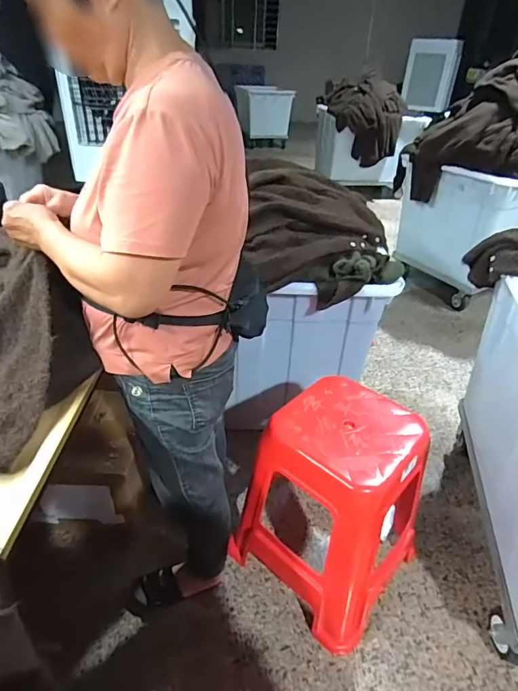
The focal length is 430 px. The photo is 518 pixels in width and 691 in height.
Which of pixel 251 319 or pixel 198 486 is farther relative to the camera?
pixel 198 486

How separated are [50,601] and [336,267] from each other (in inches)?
47.85

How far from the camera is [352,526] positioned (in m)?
0.911

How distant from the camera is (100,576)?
1221mm

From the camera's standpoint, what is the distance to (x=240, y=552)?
120.5 cm

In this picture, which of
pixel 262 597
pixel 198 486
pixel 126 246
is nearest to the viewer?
pixel 126 246

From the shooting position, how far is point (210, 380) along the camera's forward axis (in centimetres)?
78.8

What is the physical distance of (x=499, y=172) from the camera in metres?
1.966

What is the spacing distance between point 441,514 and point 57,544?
1191 millimetres

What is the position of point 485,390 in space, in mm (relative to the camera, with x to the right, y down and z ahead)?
(665, 133, 1260)

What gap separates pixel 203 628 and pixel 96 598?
0.320m

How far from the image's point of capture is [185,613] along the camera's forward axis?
43.03 inches

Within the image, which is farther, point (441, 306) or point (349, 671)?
point (441, 306)

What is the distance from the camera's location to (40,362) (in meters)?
0.693

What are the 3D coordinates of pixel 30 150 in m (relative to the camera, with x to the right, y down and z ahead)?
(-1.279, -1.090, 2.397)

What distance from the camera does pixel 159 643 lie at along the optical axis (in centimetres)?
105.4

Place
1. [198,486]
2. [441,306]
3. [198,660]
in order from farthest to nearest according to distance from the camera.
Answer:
[441,306] → [198,660] → [198,486]

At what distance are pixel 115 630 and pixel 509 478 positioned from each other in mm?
1040

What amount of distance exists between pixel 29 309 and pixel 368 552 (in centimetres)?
86.1

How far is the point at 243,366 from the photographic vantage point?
1454 mm

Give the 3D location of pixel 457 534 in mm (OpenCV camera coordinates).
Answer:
(610, 580, 1318)

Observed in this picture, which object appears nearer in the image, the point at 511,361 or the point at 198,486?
the point at 198,486

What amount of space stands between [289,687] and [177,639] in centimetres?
28.8
